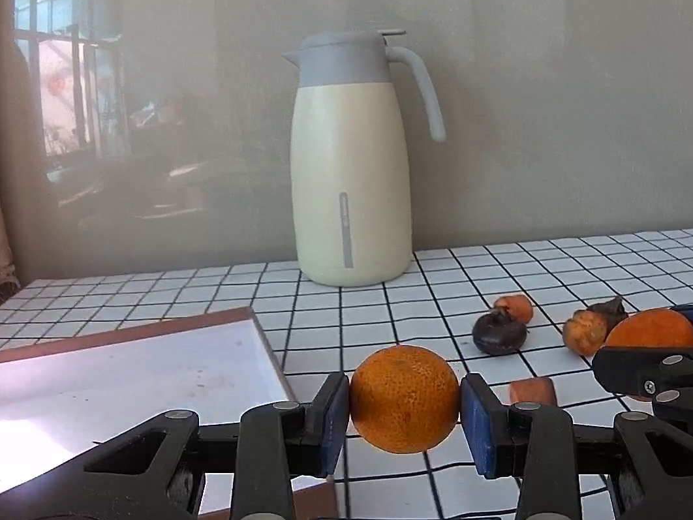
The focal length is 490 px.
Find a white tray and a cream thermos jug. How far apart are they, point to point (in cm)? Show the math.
White tray: pixel (179, 363), depth ≈ 35.6 cm
Cream thermos jug: pixel (350, 174), depth ≈ 49.0 cm
Offset across the image ≈ 21.1 cm
Depth offset = 49.0 - 35.6 = 13.4 cm
Total distance = sqrt(offset across the image^2 + depth offset^2) = sqrt(21.1^2 + 13.4^2) = 25.0 cm
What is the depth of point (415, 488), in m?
0.250
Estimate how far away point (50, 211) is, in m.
0.587
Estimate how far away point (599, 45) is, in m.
0.609
